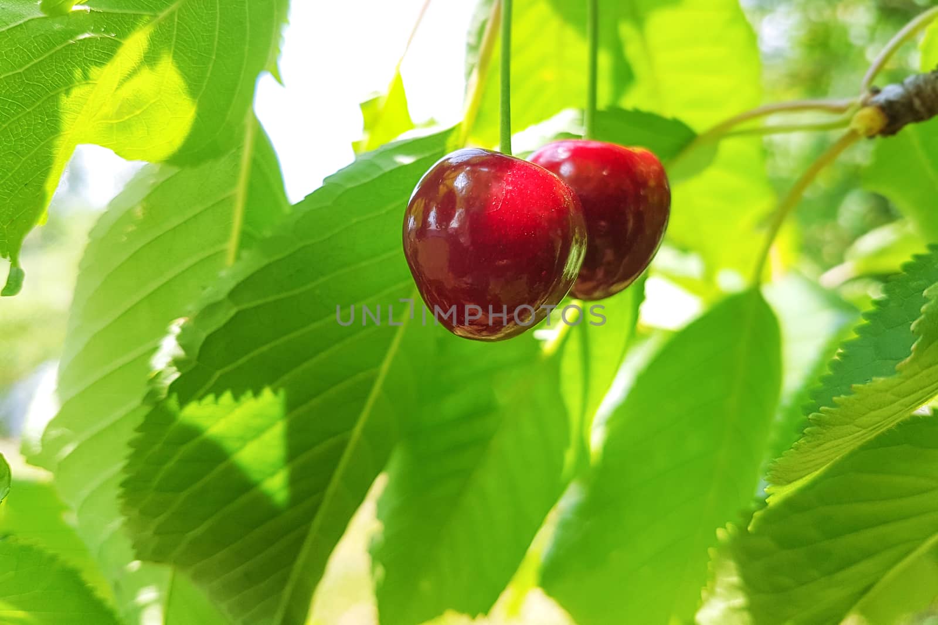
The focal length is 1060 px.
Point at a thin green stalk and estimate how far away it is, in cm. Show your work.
Position in the image: (764, 112)
Edge pixels: (670, 161), (855, 98)
Apparent span = √((855 − 670)² + (161 − 98)²) = 195 px
Real span ≈ 3.3 cm
Distance = focal length × real span / apparent span = 1060 × 3.3 / 195 = 17.9 cm
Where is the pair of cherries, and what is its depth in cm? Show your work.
Position in the image: (531, 231)
Edge pixels: (411, 267), (670, 190)
Apparent span = √((670 − 411)² + (267 − 190)²) = 270 px
Real span ≈ 3.2 cm
Distance = focal length × real span / apparent span = 1060 × 3.2 / 270 = 12.6 cm
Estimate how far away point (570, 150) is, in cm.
13.9
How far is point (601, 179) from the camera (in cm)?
13.7
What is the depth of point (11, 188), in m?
0.129
